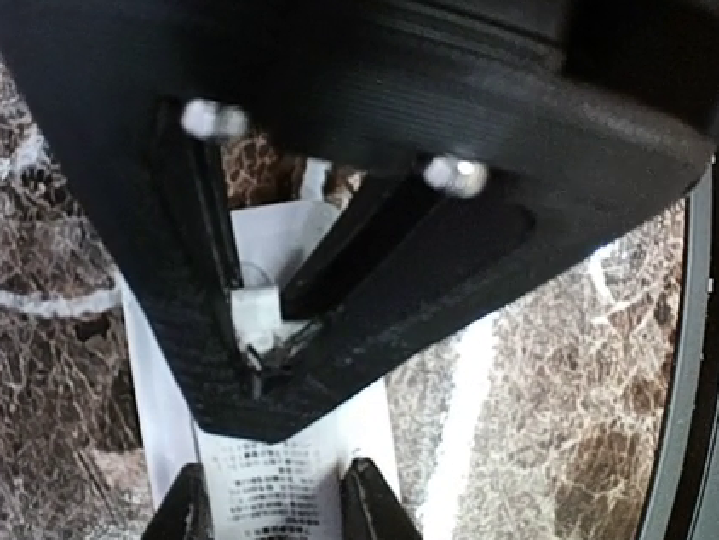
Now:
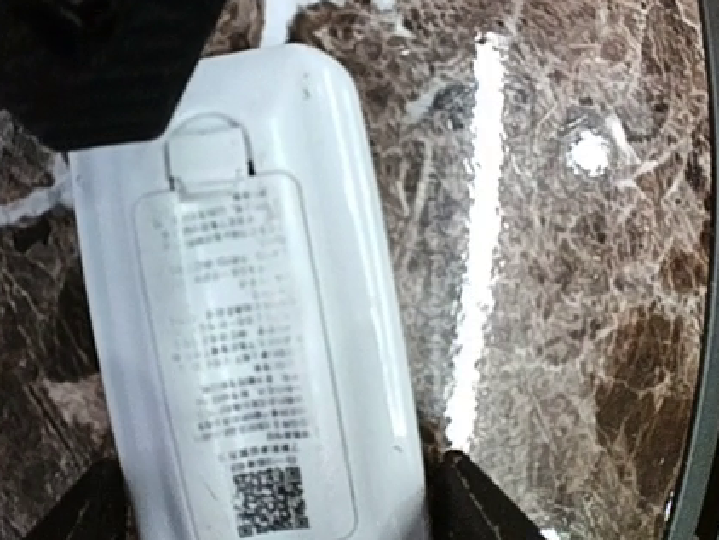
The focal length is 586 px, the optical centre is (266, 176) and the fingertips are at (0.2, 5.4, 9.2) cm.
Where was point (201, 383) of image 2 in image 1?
[234, 479]
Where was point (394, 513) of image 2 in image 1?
out of view
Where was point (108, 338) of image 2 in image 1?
[157, 428]
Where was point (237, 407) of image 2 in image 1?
[263, 497]
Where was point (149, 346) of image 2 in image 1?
[191, 440]
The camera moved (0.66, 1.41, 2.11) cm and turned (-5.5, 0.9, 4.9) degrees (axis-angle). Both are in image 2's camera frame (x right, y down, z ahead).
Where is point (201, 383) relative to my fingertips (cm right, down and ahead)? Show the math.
In image 1: (234, 479)
Lens distortion: too large to triangulate
Depth by eye ≈ 7.9 cm
Right of the camera = (x - centre x) * depth / focal length = (201 - 266) * 7.9 / 586 = -0.9 cm
Down from the camera = (y - centre y) * depth / focal length = (383 - 176) * 7.9 / 586 = 2.8 cm
From the fingertips = (right, down, depth) - fingertips = (-0.9, 2.8, 7.9) - (0.2, 5.4, 9.2) = (-1.1, -2.6, -1.3) cm
Between the fingers? no
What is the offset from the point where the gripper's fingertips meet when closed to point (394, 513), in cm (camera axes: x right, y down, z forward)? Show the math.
In image 1: out of view, so can't triangulate
Depth by eye ≈ 7.9 cm
Right of the camera ≈ 2.0 cm
Down from the camera ≈ 5.2 cm
From the fingertips = (right, down, depth) - fingertips = (2.0, 5.2, 7.9) - (0.2, 5.4, 9.2) = (1.8, -0.2, -1.3) cm
Between the fingers? yes
